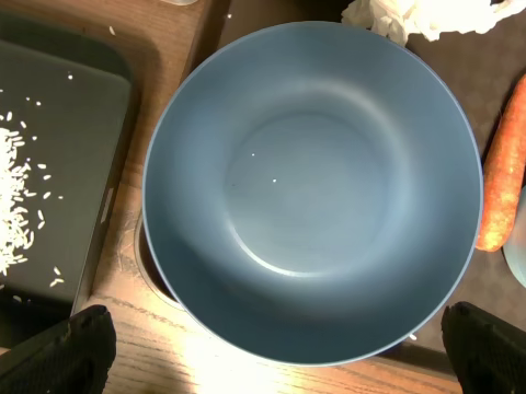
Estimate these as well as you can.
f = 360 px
Using a camera-centered coordinate system with x right, y down, z forward, where is the small orange carrot, in cm?
(15.7, -2.0, 24.4)
How is the white tissue positioned relative to the camera? Give its x, y, z in cm, where the axes are x right, y down, z forward.
(8.0, -12.0, 23.5)
